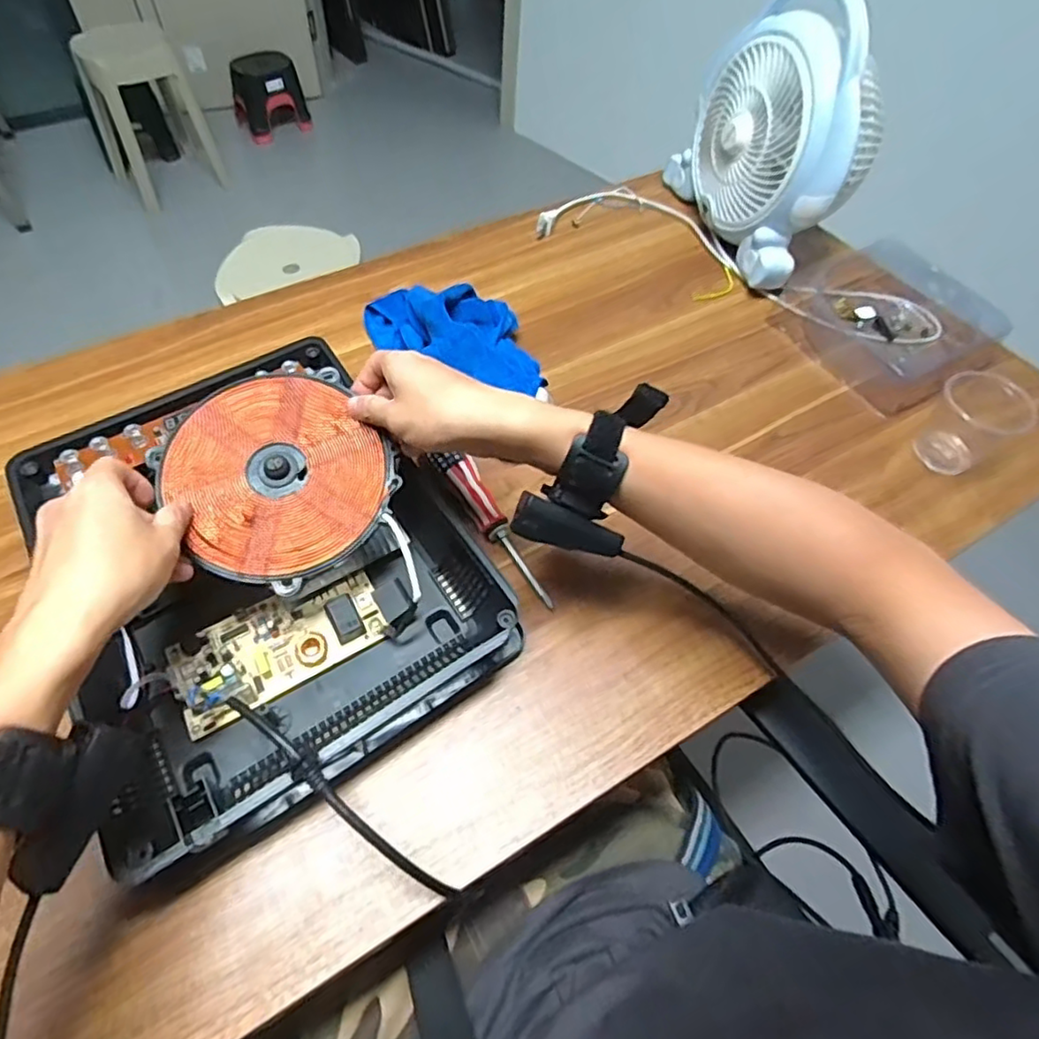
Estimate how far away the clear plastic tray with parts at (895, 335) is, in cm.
68.6
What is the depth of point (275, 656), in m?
0.433
